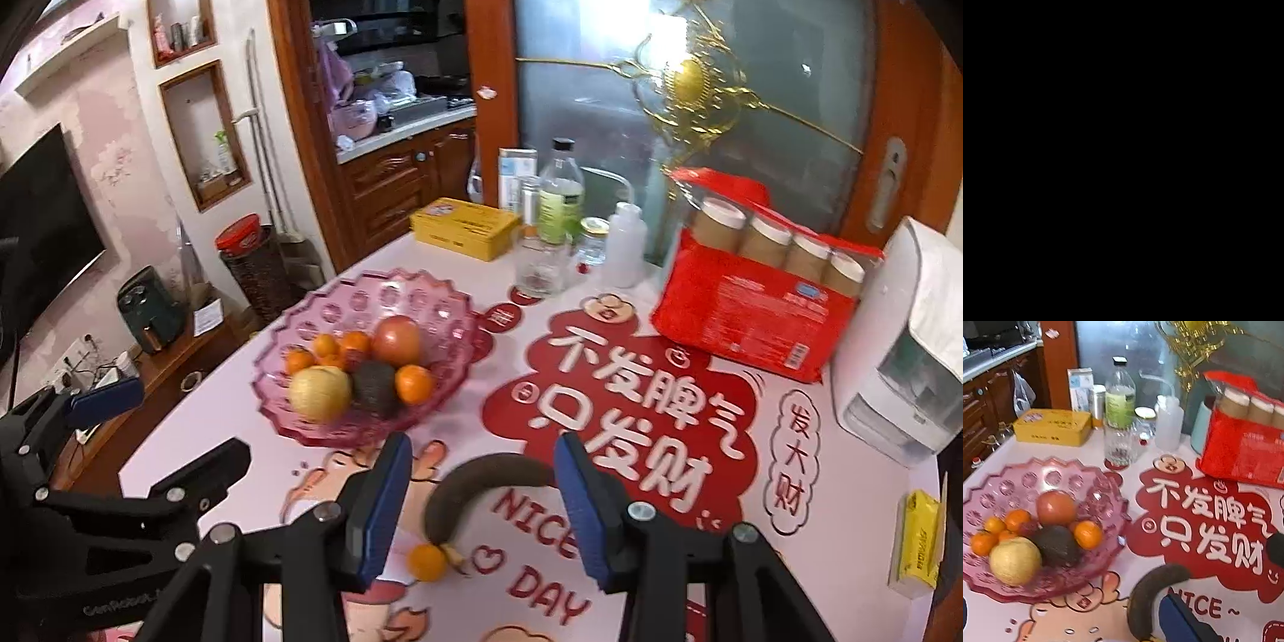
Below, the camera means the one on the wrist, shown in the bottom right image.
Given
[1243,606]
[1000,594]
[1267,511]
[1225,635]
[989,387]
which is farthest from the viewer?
[989,387]

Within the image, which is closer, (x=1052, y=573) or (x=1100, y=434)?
(x=1052, y=573)

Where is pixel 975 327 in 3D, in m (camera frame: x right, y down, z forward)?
(-1.172, -1.474, 1.666)

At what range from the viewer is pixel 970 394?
1260mm

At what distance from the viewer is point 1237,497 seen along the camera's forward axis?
1.684 feet

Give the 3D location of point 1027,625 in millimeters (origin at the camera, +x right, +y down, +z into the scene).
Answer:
(-120, 189, 272)

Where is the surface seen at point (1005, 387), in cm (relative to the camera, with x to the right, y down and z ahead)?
(-79.4, -72.3, 159.3)

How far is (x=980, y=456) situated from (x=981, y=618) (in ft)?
4.551

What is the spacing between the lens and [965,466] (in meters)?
1.294

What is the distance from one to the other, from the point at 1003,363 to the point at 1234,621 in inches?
73.86

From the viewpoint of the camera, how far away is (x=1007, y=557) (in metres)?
0.262

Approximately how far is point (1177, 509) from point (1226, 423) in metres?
0.201

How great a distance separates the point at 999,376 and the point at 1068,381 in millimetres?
1166

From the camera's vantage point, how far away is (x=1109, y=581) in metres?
0.341

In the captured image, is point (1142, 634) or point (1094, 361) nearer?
point (1142, 634)

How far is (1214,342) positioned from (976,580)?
2.290ft

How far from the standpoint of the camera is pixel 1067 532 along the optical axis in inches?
13.21

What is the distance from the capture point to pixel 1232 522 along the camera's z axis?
1.495 feet

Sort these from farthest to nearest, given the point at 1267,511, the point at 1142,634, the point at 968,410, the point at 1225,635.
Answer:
the point at 968,410 → the point at 1267,511 → the point at 1225,635 → the point at 1142,634

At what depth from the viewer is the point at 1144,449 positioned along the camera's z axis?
0.606 m

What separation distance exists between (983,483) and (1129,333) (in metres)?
0.519

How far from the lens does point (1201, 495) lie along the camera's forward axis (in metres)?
0.504

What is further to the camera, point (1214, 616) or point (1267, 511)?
point (1267, 511)
